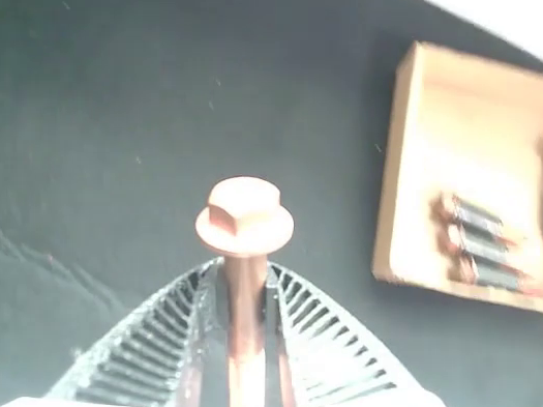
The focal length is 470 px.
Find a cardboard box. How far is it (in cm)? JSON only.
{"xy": [474, 120], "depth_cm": 33.6}
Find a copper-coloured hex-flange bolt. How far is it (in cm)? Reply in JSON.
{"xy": [244, 224], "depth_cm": 10.1}
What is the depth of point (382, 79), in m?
0.34
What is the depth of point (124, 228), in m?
0.29
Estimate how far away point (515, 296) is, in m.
0.30
